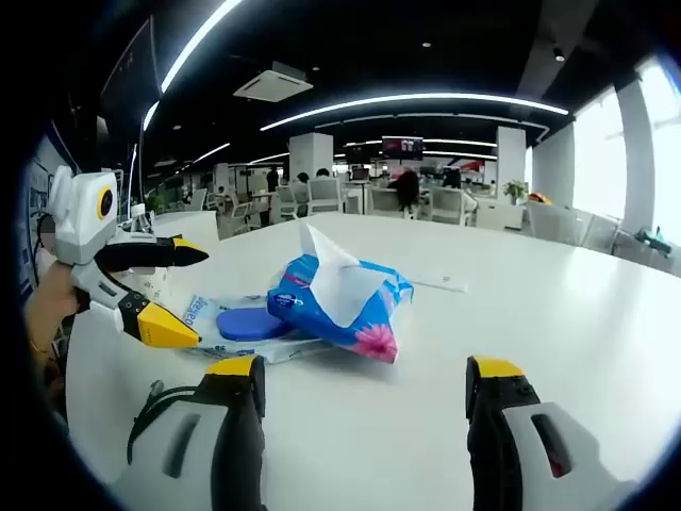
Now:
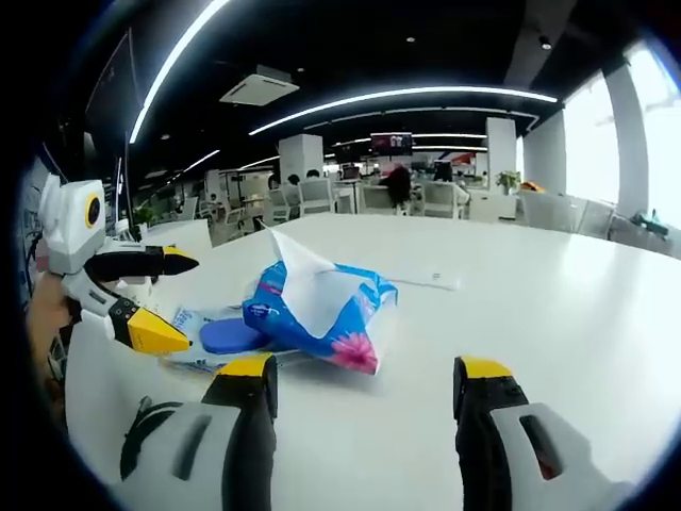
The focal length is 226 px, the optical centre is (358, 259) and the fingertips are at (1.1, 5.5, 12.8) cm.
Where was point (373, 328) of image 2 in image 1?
[395, 321]
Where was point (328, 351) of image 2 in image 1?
[350, 341]
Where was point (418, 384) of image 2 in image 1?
[431, 377]
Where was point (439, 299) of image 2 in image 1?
[449, 300]
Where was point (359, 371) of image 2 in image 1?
[378, 360]
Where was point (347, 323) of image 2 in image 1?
[371, 315]
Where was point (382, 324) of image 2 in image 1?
[401, 318]
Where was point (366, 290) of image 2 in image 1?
[389, 285]
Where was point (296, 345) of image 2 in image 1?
[318, 334]
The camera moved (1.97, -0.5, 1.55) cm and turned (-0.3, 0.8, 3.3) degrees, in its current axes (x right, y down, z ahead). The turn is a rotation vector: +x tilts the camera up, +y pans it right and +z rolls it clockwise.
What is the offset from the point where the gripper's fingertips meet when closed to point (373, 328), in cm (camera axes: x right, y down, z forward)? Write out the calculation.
In image 1: (395, 321)
Lens distortion: small
Without the rotation = (395, 321) rotated by (0.3, -0.8, -3.3) degrees = (395, 317)
Parallax in x = 395 - 373 = 22 px
Pixels from centre = 395 - 358 = 37 px
Depth = (focal length * move right - pixels from centre * move ahead) / parallax = (226 * 1.97 - 37 * 1.55) / 22 = (445.22 - 57.35) / 22 = 387.87 / 22 = 17.6 cm
Right of the camera ~ 1.2 cm
Down from the camera ~ 5.6 cm
Offset = (right, down, depth) - fingertips = (1.2, 5.6, 17.6) - (1.1, 5.5, 12.8) = (0.1, 0.1, 4.8) cm
Between the fingers? no
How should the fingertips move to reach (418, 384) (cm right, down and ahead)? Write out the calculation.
In image 1: (431, 377)
Lens distortion: too large to triangulate
Estimated depth ~ 17.6 cm
Right of the camera ~ 5.4 cm
Down from the camera ~ 11.3 cm
Offset = (right, down, depth) - fingertips = (5.4, 11.3, 17.6) - (1.1, 5.5, 12.8) = (4.3, 5.8, 4.8) cm
Between the fingers? no
